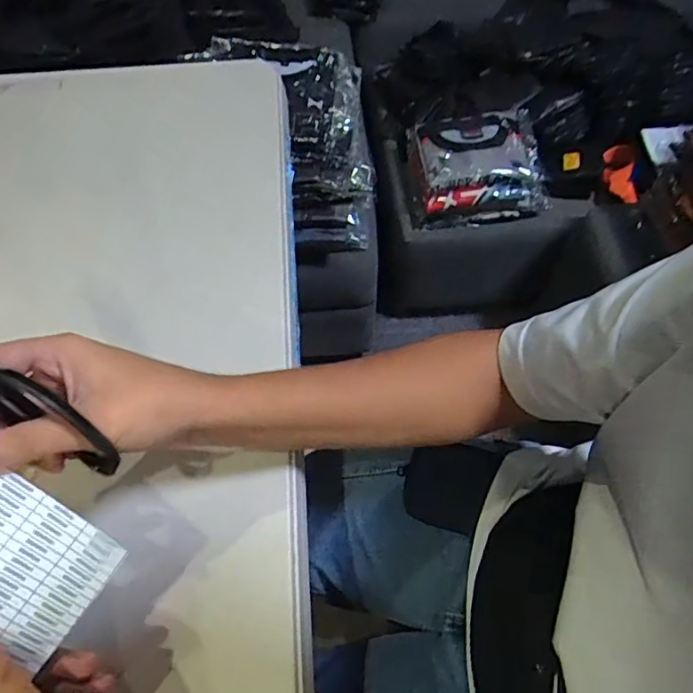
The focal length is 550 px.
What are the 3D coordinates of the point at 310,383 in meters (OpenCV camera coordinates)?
(-0.025, 0.026, 0.389)

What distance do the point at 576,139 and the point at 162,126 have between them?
93.8 centimetres

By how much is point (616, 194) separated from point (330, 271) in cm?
64.6

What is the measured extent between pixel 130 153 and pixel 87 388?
0.351 meters

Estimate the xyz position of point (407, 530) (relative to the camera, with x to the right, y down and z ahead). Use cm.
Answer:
(6.1, 18.6, 55.9)

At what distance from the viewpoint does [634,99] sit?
3.847 ft

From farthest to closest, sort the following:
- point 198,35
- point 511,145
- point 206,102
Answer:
point 511,145 → point 198,35 → point 206,102

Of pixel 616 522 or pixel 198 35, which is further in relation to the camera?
pixel 198 35

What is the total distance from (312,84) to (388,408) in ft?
2.102

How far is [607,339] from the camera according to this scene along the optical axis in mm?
366

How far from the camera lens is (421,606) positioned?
553 millimetres

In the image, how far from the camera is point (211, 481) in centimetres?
43.4

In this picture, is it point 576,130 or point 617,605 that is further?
point 576,130

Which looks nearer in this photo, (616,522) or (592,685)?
(592,685)

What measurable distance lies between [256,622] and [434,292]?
963 millimetres

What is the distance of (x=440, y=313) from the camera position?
133.2cm

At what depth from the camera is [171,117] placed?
592 millimetres

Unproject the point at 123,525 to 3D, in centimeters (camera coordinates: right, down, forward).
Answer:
(-16.9, 13.5, 41.8)

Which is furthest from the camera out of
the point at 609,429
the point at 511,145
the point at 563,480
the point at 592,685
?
the point at 511,145

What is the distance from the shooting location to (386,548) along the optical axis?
566mm

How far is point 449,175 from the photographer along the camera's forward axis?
3.476 ft

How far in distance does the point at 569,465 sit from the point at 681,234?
529mm

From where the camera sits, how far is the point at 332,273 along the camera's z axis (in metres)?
1.005
